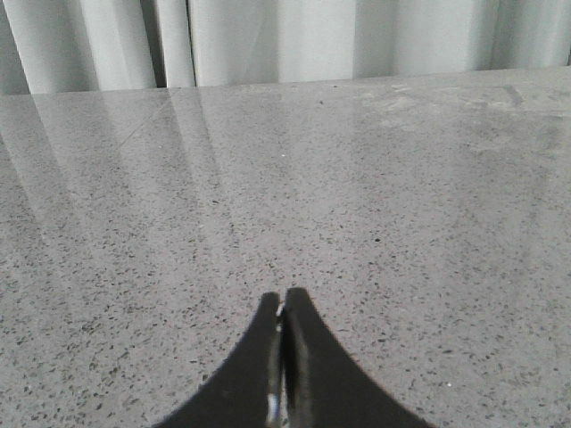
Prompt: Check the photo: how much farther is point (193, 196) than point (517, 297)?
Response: Approximately 12.0 centimeters.

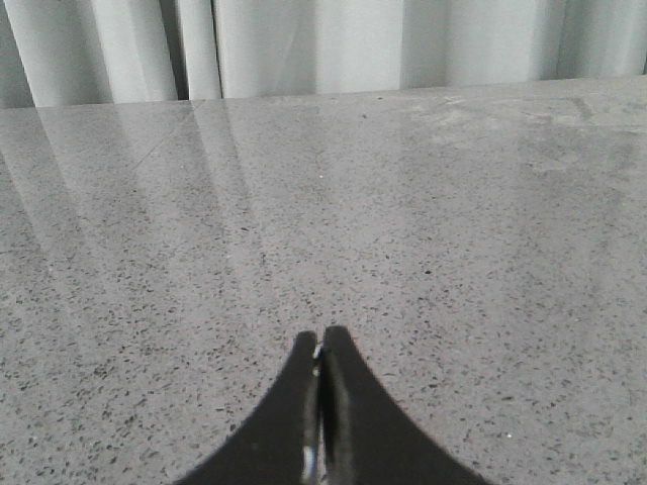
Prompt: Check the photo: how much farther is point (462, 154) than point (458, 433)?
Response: Approximately 24.4 centimeters.

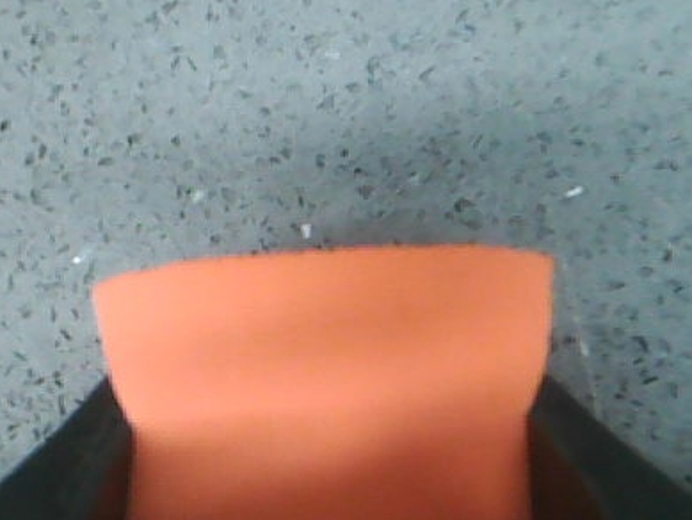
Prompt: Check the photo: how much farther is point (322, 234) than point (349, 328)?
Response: Approximately 7.4 centimeters.

